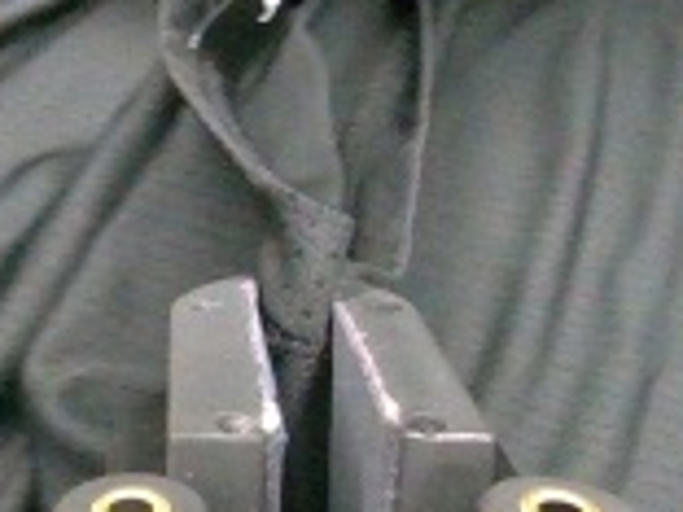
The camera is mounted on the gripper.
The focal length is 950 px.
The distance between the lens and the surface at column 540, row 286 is 0.184 m.
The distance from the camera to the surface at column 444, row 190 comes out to 0.194 m.
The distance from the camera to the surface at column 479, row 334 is 0.177 m.
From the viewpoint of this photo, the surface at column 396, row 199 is 0.183 m away.
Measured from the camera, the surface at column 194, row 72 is 0.176 m away.
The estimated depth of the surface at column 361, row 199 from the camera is 0.183 m.
